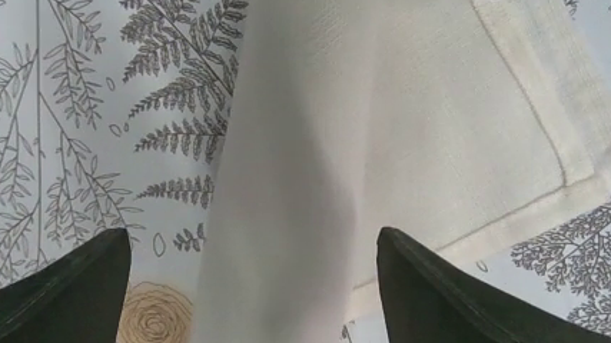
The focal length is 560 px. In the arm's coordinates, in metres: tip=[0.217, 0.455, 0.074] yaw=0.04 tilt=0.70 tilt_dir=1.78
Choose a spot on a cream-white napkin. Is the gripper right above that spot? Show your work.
Cream-white napkin: pixel (417, 105)
Spot straight below the gripper: (271, 203)
Error right in the image ≈ 0.048 m
Error up in the image ≈ 0.032 m
Image right, in the arm's axes = (cos(yaw), sin(yaw)) = (cos(0.04), sin(0.04)) = (0.999, 0.040)
Image up, in the arm's axes = (-sin(yaw), cos(yaw)) = (-0.040, 0.999)
Move = error right × image right + error up × image up = 0.048 × (0.999, 0.040) + 0.032 × (-0.040, 0.999) = (0.047, 0.034) m
Target = tip + move = (0.217, 0.455) + (0.047, 0.034) = (0.264, 0.489) m
Length of the move = √(0.047² + 0.034²) = 0.058 m
Lined up (within 0.02 m)? 0.058 ≥ 0.02, so no
